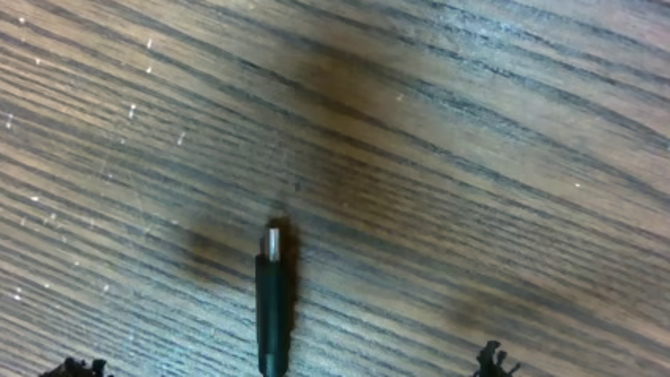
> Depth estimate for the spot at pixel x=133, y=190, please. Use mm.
118 mm
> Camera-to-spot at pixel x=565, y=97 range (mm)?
110 mm
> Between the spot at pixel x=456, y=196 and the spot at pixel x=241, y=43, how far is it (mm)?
57 mm
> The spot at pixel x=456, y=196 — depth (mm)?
115 mm
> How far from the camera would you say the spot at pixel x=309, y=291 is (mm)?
121 mm
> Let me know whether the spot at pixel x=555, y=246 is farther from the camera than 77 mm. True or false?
true
